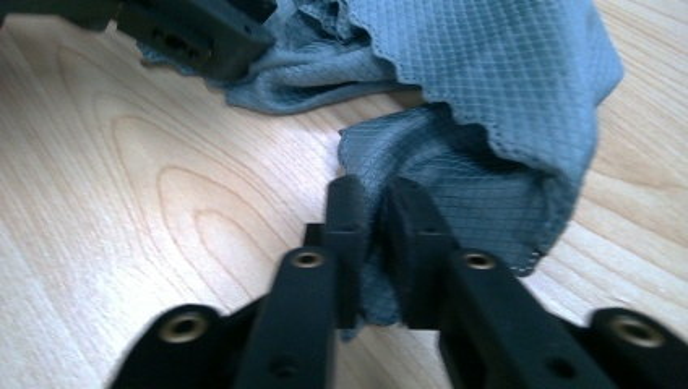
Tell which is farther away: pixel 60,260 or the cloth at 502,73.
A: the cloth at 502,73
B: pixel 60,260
B
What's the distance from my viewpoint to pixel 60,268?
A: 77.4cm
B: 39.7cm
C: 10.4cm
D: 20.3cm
C
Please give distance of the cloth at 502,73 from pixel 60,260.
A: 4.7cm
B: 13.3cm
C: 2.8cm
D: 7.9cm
B
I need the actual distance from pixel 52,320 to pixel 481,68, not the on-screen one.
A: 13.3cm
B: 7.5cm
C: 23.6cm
A
